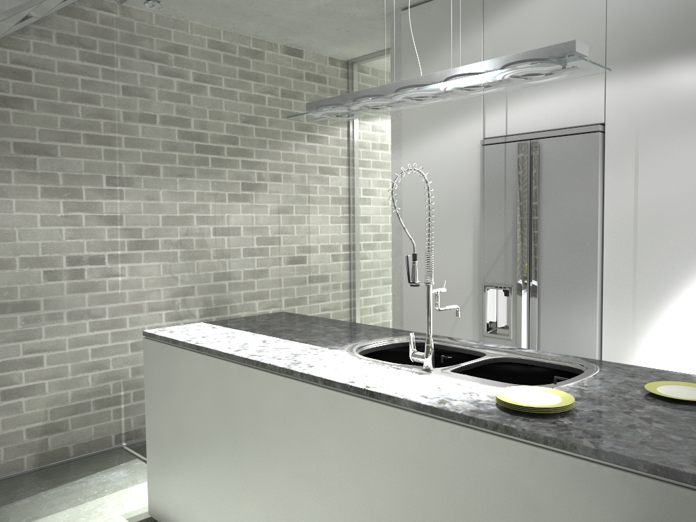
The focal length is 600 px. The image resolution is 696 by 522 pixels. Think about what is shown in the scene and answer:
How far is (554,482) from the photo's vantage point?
4.83 feet

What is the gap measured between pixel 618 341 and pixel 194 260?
2.91 meters

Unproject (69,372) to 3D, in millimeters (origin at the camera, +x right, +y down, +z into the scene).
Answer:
(-1793, 720, 3882)

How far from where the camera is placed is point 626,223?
10.4 ft

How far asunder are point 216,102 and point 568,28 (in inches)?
99.7

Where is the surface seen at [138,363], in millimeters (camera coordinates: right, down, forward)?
(-1462, 718, 4203)

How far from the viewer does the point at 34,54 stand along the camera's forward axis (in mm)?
3670

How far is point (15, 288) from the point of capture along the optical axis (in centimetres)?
364

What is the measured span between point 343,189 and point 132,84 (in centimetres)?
208

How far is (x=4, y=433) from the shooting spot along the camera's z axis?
3626 mm

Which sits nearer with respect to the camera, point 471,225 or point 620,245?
point 620,245

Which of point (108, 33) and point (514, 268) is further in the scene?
point (108, 33)

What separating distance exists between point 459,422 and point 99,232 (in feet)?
10.1

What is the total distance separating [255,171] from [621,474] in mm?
3923

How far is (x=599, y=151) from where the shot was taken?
3211 mm

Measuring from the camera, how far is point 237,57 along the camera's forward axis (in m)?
4.68

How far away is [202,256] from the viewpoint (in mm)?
4527

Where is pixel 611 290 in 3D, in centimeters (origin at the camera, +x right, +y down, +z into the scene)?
(142, 16, 324)

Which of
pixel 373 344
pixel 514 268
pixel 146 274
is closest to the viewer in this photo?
pixel 373 344

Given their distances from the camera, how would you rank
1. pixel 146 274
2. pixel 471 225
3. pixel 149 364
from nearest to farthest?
1. pixel 149 364
2. pixel 471 225
3. pixel 146 274

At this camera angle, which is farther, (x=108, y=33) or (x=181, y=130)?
(x=181, y=130)

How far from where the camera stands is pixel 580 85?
3304 mm

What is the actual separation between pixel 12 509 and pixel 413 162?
10.4 ft
